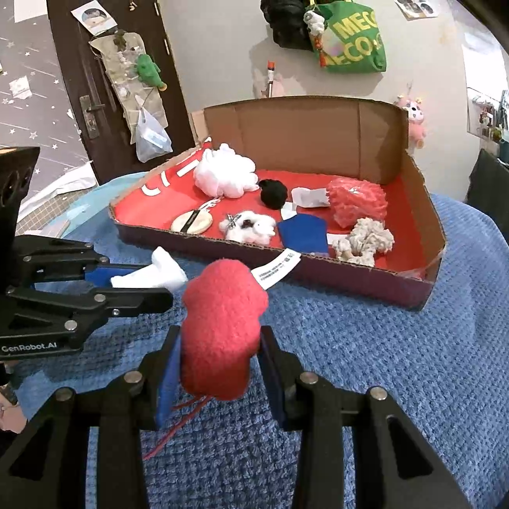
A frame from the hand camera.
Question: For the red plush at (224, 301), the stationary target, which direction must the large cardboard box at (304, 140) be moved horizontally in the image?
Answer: left

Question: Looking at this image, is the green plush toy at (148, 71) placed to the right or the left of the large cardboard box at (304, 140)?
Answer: left

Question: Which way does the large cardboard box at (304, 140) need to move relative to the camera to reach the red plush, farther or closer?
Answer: closer

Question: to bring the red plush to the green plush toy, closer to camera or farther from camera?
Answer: farther

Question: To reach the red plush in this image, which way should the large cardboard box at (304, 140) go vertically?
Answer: down

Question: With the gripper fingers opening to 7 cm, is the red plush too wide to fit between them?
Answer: nope

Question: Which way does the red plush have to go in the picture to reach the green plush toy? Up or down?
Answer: up

